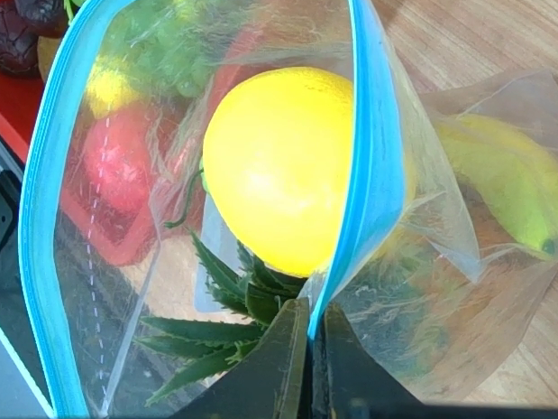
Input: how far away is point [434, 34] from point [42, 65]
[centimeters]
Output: 30.2
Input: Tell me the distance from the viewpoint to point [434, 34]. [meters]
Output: 0.347
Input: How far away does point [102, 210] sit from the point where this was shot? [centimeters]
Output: 20.7
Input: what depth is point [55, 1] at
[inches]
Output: 16.1
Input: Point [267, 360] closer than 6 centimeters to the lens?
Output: No
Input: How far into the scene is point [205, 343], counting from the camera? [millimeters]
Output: 185
